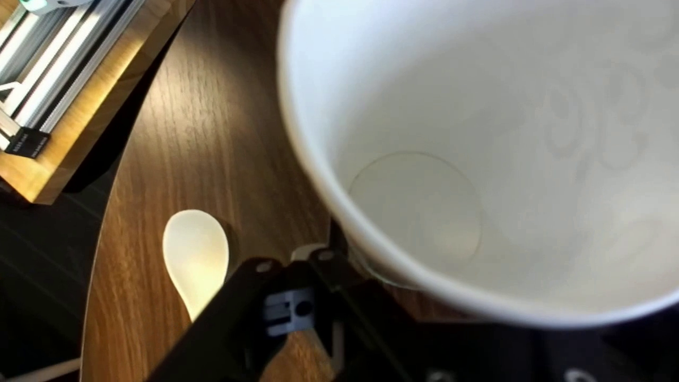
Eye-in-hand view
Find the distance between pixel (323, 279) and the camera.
The estimated depth of pixel (323, 279) from the camera is 10.8 centimetres.
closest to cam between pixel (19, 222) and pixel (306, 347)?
Between pixel (19, 222) and pixel (306, 347), the one closer to the camera is pixel (306, 347).
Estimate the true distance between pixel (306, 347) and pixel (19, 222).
Measured point to point, pixel (306, 347) and pixel (19, 222) are 177.8 centimetres apart.
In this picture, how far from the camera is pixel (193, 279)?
The camera is separated from pixel (193, 279) by 20.7 centimetres.
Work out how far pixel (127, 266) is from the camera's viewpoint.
The z-distance from the camera to pixel (127, 266) is 22.3 centimetres.
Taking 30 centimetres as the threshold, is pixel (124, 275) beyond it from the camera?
no
